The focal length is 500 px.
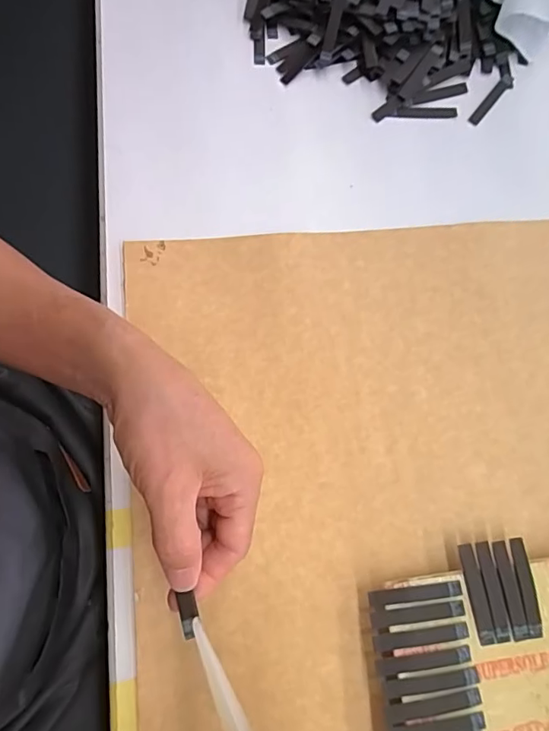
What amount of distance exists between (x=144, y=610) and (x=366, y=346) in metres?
0.231

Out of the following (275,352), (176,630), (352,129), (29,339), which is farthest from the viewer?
(352,129)

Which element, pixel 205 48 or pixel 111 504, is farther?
pixel 205 48

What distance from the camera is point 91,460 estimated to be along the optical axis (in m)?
0.467

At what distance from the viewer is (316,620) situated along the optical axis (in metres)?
0.321

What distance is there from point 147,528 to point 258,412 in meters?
0.107

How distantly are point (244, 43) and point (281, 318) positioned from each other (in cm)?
24.6

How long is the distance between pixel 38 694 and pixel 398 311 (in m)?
0.413

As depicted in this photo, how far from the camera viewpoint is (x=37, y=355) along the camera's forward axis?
284 mm

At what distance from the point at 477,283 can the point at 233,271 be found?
18.5cm

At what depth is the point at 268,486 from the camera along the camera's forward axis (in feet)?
1.105

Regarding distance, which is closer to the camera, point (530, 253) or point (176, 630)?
point (176, 630)

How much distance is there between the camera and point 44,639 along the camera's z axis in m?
0.389

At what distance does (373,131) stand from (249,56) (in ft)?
0.407

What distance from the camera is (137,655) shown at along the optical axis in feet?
1.004

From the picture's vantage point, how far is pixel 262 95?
0.415 m

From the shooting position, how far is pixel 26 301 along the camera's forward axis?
27.5 cm

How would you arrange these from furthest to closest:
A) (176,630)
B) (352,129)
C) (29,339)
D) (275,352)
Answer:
(352,129) > (275,352) > (176,630) > (29,339)

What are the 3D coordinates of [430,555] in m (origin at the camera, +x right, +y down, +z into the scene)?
(0.105, 0.128, 0.334)

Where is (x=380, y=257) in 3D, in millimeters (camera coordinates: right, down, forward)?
(82, -83, 382)

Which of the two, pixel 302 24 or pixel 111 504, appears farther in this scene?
pixel 302 24

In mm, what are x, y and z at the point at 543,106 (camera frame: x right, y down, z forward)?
(236, -228, 435)

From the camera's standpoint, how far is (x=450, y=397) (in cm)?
36.0
